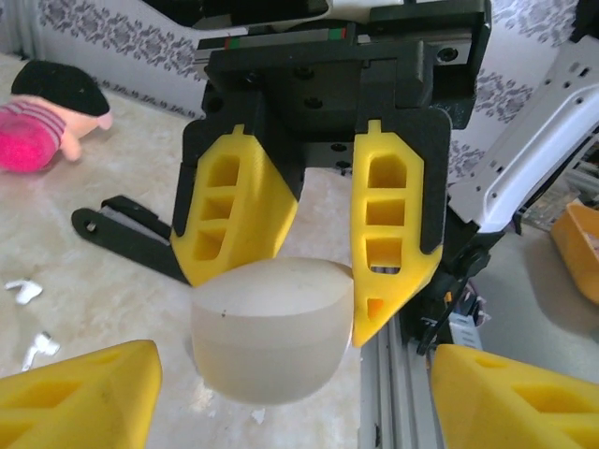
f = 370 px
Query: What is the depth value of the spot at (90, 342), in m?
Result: Approximately 0.339 m
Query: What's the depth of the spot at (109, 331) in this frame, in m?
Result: Approximately 0.352 m
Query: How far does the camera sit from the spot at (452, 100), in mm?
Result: Approximately 125 mm
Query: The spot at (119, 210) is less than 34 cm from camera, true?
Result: No
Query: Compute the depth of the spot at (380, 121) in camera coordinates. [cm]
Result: Approximately 10.4 cm
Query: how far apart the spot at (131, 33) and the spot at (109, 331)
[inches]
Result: Approximately 22.4 in
